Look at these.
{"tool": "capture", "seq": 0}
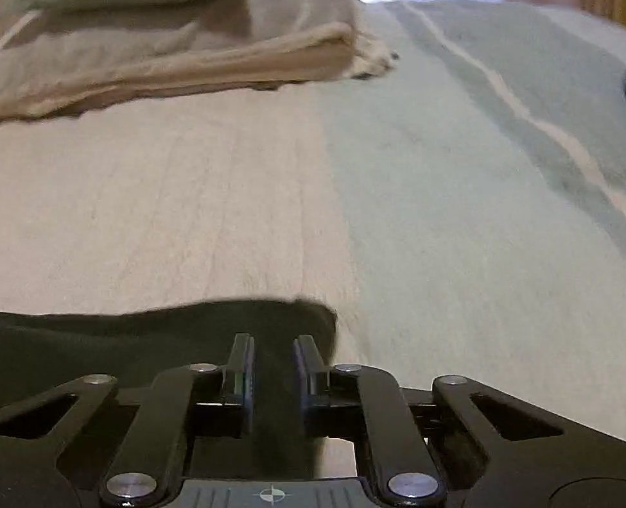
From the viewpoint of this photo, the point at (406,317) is 23.6 centimetres away.
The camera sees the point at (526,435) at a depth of 7.2 centimetres.
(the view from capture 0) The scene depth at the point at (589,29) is 82.7 centimetres.
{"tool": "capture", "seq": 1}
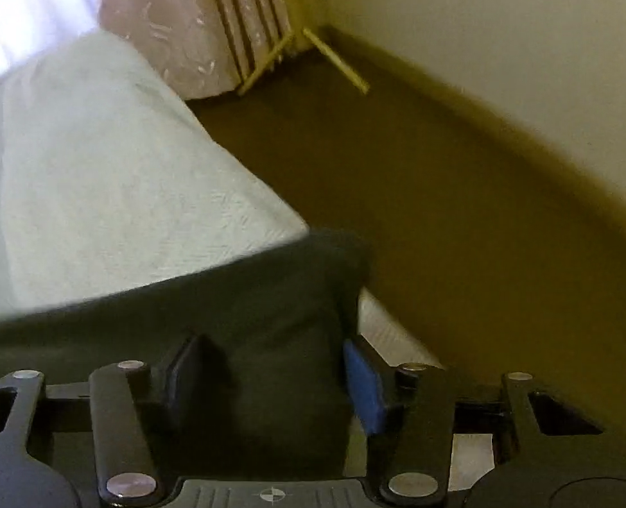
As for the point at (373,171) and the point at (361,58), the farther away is the point at (361,58).
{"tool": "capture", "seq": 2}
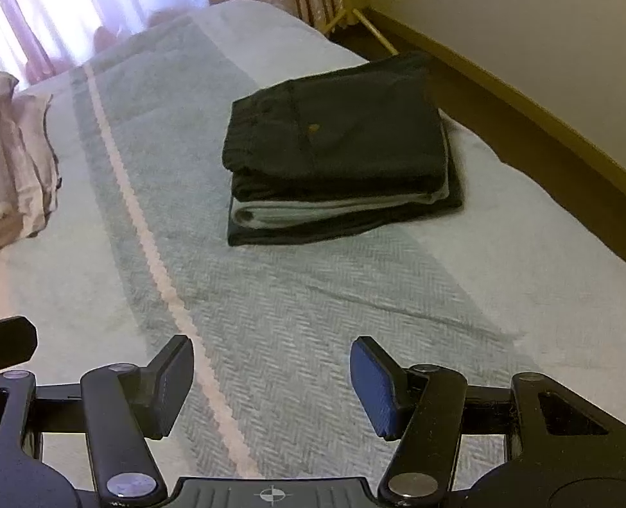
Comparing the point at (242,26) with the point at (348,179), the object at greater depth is the point at (242,26).
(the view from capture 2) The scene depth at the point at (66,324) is 60.9 centimetres.
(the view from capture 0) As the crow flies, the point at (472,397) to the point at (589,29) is 107.4 centimetres.
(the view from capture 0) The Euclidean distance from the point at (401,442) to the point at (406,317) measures 17.2 centimetres.
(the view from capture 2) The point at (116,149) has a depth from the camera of 84.7 centimetres.
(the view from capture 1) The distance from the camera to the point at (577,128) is 88.5 centimetres.
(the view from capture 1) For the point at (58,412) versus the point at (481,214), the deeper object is the point at (481,214).
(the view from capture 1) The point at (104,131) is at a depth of 40.3 centimetres.
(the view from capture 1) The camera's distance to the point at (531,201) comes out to 101.1 centimetres.
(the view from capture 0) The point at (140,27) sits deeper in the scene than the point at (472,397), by 52.1 centimetres.
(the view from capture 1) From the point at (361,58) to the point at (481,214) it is 72.5 centimetres.
